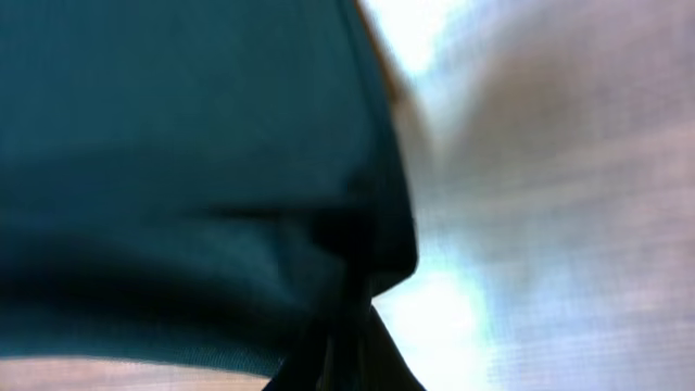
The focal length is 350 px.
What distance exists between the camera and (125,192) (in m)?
0.177

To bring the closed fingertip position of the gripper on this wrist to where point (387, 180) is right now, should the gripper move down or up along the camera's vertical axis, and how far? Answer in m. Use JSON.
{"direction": "up", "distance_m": 0.040}

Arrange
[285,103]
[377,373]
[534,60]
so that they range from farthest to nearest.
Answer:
1. [285,103]
2. [534,60]
3. [377,373]

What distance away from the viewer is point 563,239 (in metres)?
0.141

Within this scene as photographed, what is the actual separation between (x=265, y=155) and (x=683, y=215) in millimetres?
161

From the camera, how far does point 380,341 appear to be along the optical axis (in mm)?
69

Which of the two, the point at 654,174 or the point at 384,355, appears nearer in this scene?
the point at 384,355

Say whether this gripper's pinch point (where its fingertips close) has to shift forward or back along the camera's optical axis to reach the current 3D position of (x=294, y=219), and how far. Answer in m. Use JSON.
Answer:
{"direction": "forward", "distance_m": 0.068}

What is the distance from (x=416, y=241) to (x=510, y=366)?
3.16 inches

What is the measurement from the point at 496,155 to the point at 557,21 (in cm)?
4.9

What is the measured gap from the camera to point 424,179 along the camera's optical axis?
0.149 m

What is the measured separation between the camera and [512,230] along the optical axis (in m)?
0.146

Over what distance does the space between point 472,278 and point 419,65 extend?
96 millimetres

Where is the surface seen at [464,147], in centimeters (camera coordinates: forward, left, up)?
(13.9, -4.7, 1.9)

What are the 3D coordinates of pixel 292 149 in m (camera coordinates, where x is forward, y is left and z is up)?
(0.150, 0.022, 0.019)

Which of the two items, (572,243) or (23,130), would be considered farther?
(23,130)

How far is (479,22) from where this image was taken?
12.2 cm

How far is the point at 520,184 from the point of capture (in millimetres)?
138

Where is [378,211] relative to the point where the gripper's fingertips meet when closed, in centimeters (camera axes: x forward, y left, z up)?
(6.0, -1.5, 2.7)

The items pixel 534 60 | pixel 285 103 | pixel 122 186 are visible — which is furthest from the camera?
pixel 122 186

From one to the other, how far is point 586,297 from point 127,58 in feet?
0.728

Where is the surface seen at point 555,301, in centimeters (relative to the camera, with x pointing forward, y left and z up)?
(15.2, -9.2, -4.7)

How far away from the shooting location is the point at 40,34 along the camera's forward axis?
0.529 ft

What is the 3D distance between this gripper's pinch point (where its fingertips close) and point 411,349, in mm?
107

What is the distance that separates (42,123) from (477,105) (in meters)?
0.205

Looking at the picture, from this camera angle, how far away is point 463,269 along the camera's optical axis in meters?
0.159

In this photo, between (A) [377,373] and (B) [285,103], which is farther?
(B) [285,103]
